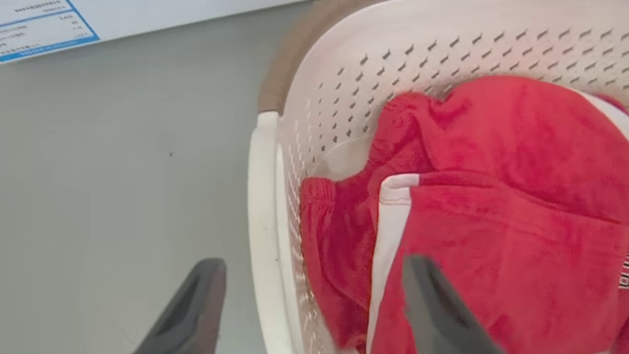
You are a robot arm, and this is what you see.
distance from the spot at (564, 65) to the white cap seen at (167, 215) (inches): not in view
distance from camera to the red clothes seen at (524, 191) (inches): 10.3
